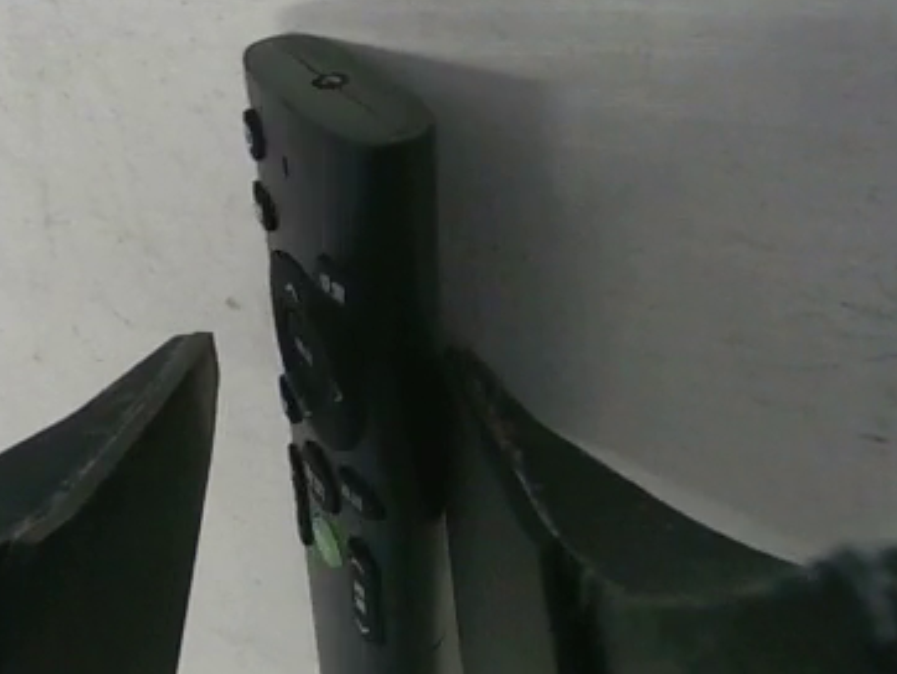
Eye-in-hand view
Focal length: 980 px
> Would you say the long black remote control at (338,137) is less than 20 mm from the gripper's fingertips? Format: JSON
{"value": false}
